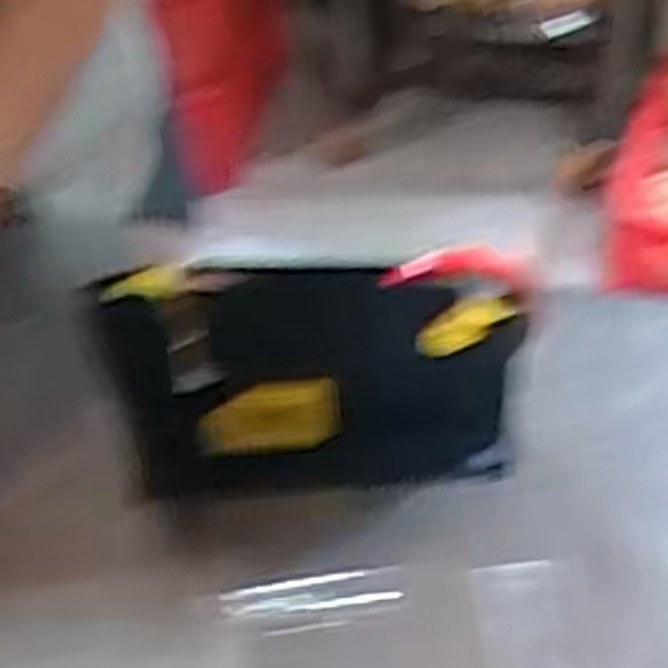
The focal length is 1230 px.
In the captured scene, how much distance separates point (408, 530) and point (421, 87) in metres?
1.20

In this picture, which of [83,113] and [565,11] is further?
[565,11]

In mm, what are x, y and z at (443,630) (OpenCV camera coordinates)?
(56, 152, 625)

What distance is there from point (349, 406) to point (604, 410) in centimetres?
14.4

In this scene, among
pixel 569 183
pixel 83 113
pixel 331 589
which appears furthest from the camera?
pixel 569 183

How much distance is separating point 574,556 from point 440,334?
147mm

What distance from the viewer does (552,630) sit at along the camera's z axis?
63.4 cm

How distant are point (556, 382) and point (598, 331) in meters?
0.04

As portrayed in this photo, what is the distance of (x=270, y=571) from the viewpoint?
62.7cm

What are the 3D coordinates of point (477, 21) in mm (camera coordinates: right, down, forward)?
(202, -441, 1754)

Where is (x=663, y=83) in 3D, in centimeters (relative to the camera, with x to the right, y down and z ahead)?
(42.8, -32.4, 161.4)

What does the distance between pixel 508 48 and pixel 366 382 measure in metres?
1.20

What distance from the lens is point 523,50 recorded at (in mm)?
1719

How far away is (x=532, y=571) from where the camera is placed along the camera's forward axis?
644mm

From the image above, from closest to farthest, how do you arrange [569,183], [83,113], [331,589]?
[331,589]
[83,113]
[569,183]

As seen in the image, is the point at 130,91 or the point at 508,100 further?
the point at 508,100

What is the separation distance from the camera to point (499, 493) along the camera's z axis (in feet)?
2.16

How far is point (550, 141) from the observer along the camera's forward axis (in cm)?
183.7

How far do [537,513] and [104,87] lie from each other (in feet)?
1.28

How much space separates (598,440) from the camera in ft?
2.21

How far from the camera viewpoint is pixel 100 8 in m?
0.73

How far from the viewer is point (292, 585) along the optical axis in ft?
2.03

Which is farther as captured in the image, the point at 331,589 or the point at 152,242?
the point at 152,242
